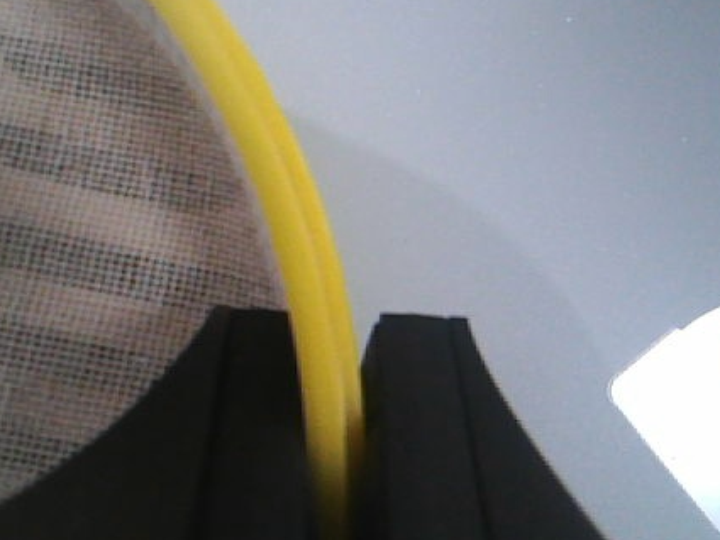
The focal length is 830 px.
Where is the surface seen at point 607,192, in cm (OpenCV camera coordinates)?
(6.8, -2.2, 23.0)

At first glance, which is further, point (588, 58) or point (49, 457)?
point (588, 58)

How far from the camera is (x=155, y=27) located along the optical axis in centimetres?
14.2

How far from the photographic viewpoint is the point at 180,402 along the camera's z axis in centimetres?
9.1

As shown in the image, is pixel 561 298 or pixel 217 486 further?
pixel 561 298

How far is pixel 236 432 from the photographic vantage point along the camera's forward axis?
0.295 feet

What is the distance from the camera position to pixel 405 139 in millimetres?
230

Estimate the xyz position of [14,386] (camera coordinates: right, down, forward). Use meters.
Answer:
(-0.057, 0.019, 0.140)

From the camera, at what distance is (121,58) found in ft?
0.47

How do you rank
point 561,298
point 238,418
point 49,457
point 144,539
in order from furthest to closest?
1. point 561,298
2. point 49,457
3. point 238,418
4. point 144,539

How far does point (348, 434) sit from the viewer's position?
98 mm

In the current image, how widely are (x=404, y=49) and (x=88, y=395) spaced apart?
0.448 ft

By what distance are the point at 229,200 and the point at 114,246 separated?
2.1cm

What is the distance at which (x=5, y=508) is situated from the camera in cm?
7.2

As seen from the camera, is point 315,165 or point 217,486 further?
point 315,165

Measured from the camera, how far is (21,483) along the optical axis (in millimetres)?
141

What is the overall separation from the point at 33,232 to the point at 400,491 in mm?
89

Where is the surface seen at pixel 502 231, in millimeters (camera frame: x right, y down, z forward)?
(39, -11, 229)

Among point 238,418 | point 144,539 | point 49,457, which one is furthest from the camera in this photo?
point 49,457

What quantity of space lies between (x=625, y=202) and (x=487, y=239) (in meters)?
0.04

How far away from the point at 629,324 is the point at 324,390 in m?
0.15

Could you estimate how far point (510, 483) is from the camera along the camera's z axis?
0.08m
